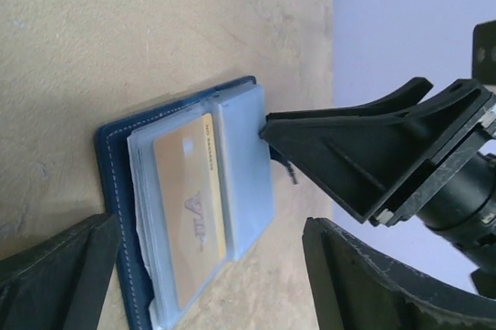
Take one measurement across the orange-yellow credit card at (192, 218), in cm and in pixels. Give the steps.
Physical span ≈ 8.3 cm
Edges: (182, 127), (200, 286)
Span in pixels = √((200 - 182)² + (286 - 127)²) = 160 px
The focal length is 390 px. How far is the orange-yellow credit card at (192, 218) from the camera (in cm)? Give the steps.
Depth = focal length × physical span / span in pixels = 390 × 8.3 / 160 = 20.2 cm
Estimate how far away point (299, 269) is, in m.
0.431
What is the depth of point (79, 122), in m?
0.142
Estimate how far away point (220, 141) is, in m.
0.215
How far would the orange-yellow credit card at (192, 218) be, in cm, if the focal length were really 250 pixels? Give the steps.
Depth = focal length × physical span / span in pixels = 250 × 8.3 / 160 = 13.0 cm
